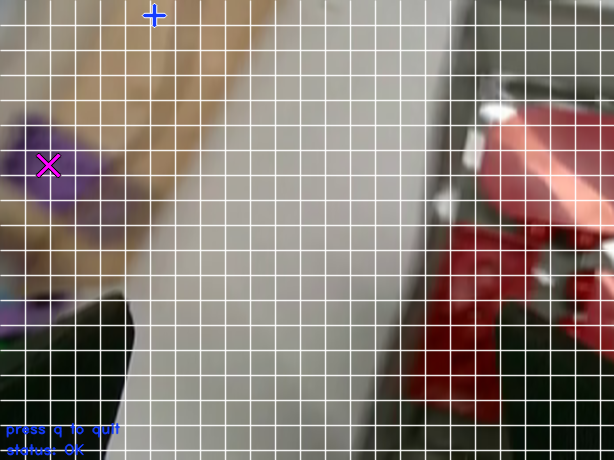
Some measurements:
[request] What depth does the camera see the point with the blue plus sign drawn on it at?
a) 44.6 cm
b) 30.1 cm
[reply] b
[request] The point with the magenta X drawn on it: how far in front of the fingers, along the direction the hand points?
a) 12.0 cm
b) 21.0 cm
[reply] a
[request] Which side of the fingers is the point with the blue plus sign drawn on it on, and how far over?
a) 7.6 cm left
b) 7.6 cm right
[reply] a
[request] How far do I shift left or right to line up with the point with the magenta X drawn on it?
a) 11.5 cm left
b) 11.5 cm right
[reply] a
